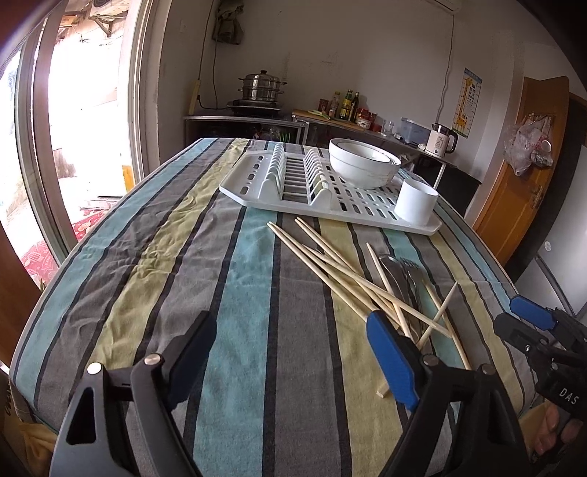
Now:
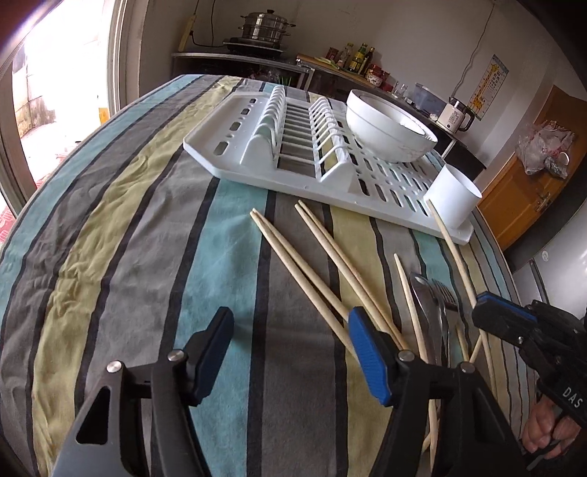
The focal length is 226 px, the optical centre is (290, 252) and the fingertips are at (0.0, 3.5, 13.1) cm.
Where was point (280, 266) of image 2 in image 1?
[286, 248]
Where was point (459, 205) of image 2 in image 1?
[420, 206]
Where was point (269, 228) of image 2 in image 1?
[279, 230]
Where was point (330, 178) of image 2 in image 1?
[316, 201]
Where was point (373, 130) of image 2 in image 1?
[349, 167]
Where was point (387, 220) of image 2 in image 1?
[361, 223]
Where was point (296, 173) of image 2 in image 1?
[294, 201]
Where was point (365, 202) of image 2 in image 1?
[343, 214]
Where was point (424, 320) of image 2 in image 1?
[392, 279]
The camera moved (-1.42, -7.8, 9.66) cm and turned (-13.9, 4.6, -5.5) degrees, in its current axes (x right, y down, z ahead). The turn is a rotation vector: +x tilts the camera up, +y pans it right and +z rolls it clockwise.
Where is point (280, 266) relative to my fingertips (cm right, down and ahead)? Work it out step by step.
In image 1: (286, 248)
Lens distortion: small
Corrected for the turn = (286, 248) rotated by (13.9, -4.6, 5.5) degrees = (270, 190)
Shift in y = 190 - 266 = -76 px
Pixels from centre = 190 - 252 = -62 px
Depth = (focal length * move down - pixels from centre * move ahead) / shift = (226 * (-7.8) - (-62) * 9.66) / (-76) = (-1762.8 - (-598.92)) / (-76) = -1163.88 / (-76) = 15.3 cm
Right of the camera = (x - centre x) * depth / focal length = (280 - 290) * 15.3 / 226 = -0.7 cm
Down from the camera = (y - centre y) * depth / focal length = (266 - 252) * 15.3 / 226 = 0.9 cm
Offset = (right, down, depth) - fingertips = (-0.7, 0.9, 15.3) - (0.0, 3.5, 13.1) = (-0.7, -2.6, 2.2) cm
Would the fingertips close on that exact spot? no
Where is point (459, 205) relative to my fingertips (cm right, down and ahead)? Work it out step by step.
In image 1: (420, 206)
Lens distortion: too large to triangulate
Depth: about 21.5 cm
Right of the camera: about 20.8 cm
Down from the camera: about -5.7 cm
Offset = (right, down, depth) - fingertips = (20.8, -5.7, 21.5) - (0.0, 3.5, 13.1) = (20.8, -9.2, 8.4) cm
Would the fingertips close on that exact spot? no
